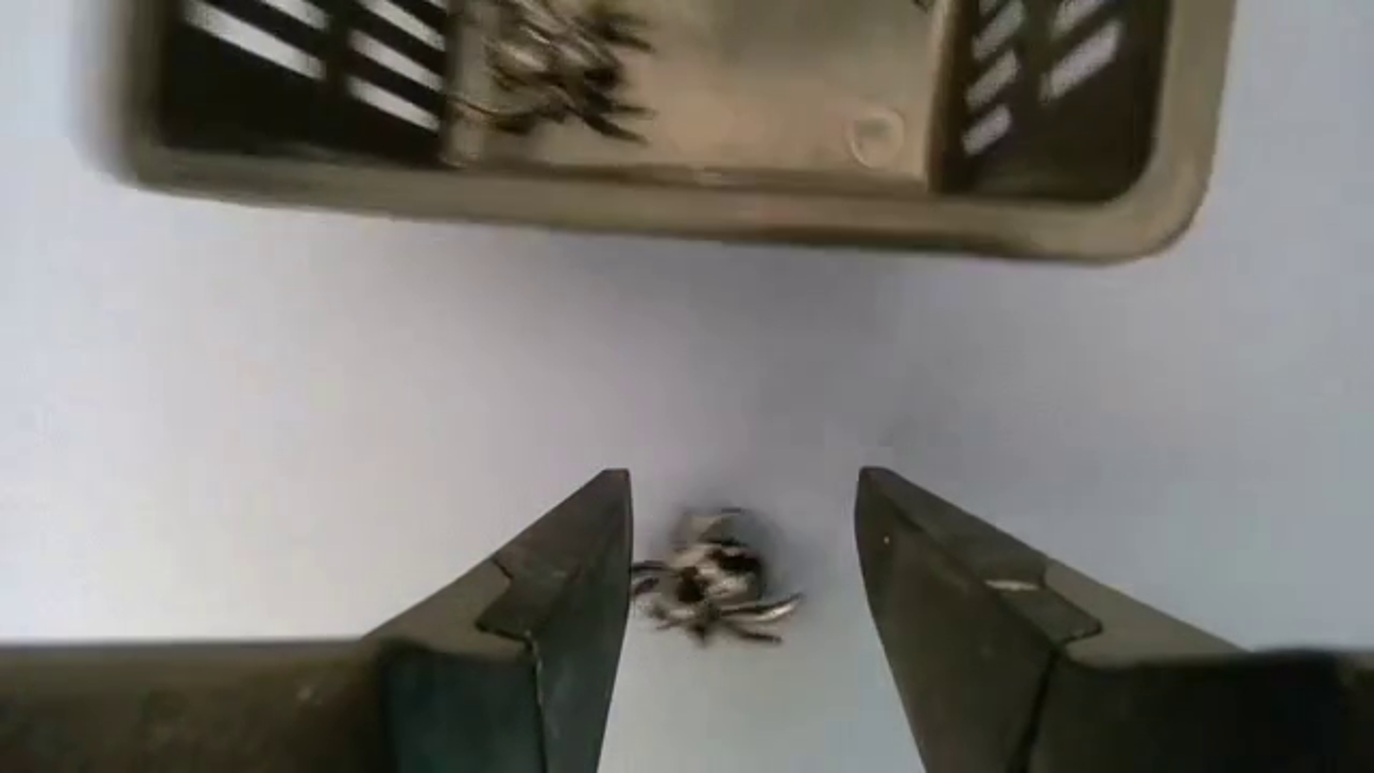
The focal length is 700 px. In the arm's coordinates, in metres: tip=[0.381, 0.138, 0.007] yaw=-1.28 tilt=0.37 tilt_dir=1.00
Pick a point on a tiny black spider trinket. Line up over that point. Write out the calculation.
Tiny black spider trinket: pixel (720, 585)
Where the gripper would land: (763, 485)
Offset right in the picture ≈ -0.006 m
Offset up in the picture ≈ -0.018 m
Picture right, in the arm's axes = (cos(yaw), sin(yaw)) = (cos(-1.28), sin(-1.28)) = (0.287, -0.958)
Picture up, in the arm's axes = (-sin(yaw), cos(yaw)) = (0.958, 0.287)
Move = offset right × picture right + offset up × picture up = -0.006 × (0.287, -0.958) + (-0.018) × (0.958, 0.287) = (-0.019, 0.001) m
Target = tip + move = (0.381, 0.138) + (-0.019, 0.001) = (0.362, 0.139) m
Distance to move = √((-0.019)² + 0.001²) = 0.019 m
Lined up before moving (within 0.02 m)? 0.019 < 0.02, so yes
